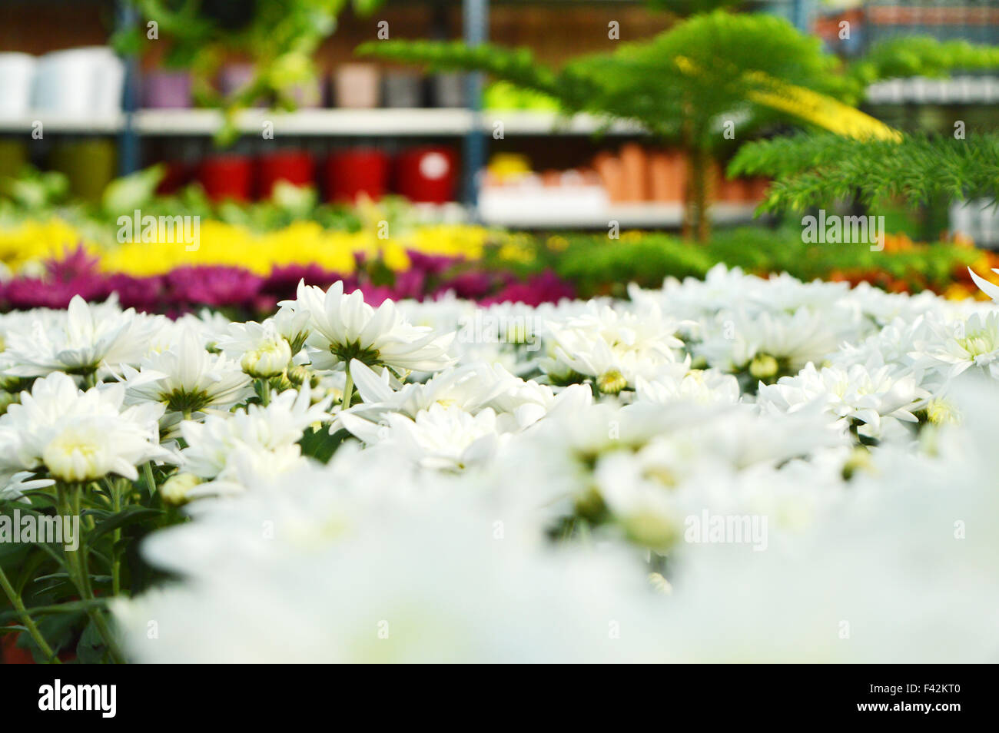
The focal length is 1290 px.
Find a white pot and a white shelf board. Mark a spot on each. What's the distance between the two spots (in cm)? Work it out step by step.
White pot: pixel (80, 82), depth ~ 285.4 cm
White shelf board: pixel (312, 121), depth ~ 290.2 cm
Gap in the image plane ~ 51.1 cm
Depth gap = 290.2 - 285.4 = 4.8 cm
Total distance = sqrt(gap in the image plane**2 + depth gap**2) = sqrt(51.1**2 + 4.8**2) = 51.3 cm
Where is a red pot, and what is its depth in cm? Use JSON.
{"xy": [426, 175], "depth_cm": 287.8}
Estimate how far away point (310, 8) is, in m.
2.249
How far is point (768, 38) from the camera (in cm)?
153.1
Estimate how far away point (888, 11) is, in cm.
275.5
